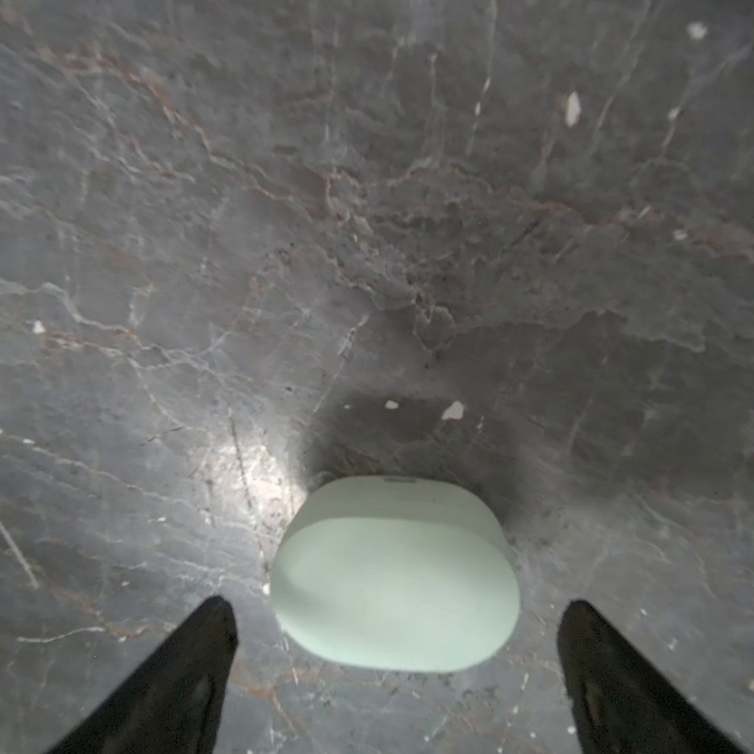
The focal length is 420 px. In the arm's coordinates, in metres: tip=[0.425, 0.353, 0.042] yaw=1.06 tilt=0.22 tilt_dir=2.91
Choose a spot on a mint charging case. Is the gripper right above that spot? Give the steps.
Mint charging case: pixel (395, 589)
Where the gripper would land: (395, 601)
Gap right in the picture ~ -0.001 m
Gap up in the picture ~ 0.003 m
Picture right, in the arm's axes = (cos(yaw), sin(yaw)) = (cos(1.06), sin(1.06)) = (0.489, 0.872)
Picture up, in the arm's axes = (-sin(yaw), cos(yaw)) = (-0.872, 0.489)
Move = gap right * picture right + gap up * picture up = -0.001 * (0.489, 0.872) + 0.003 * (-0.872, 0.489) = (-0.003, 0.001) m
New position = tip + move = (0.425, 0.353) + (-0.003, 0.001) = (0.422, 0.354) m
Length of the move = sqrt((-0.003)**2 + 0.001**2) = 0.003 m
Lined up (within 0.02 m)? 0.003 < 0.02, so yes
